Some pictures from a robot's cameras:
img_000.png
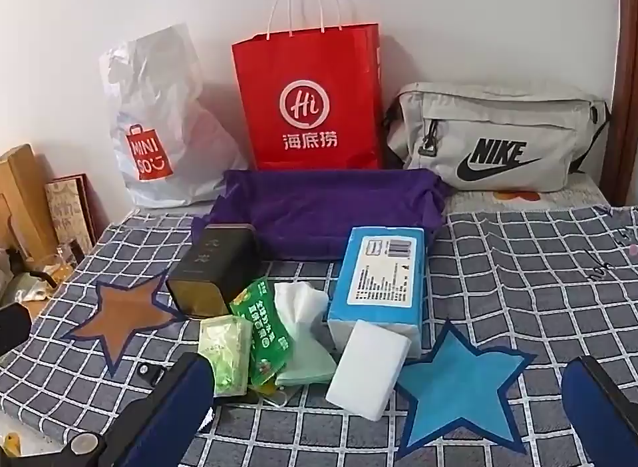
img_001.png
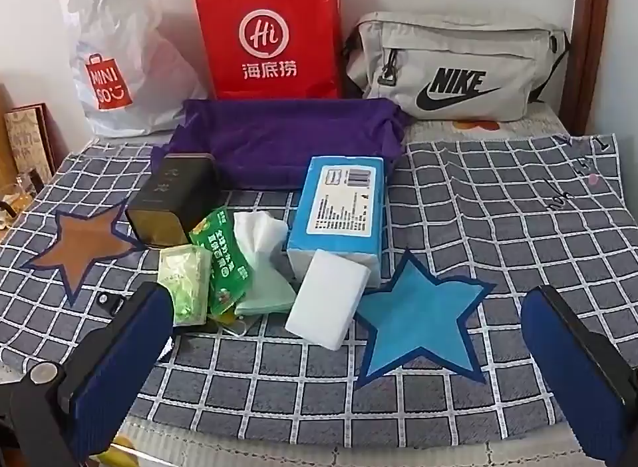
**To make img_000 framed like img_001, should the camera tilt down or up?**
down

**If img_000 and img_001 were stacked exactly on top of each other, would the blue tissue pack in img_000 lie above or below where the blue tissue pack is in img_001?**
below

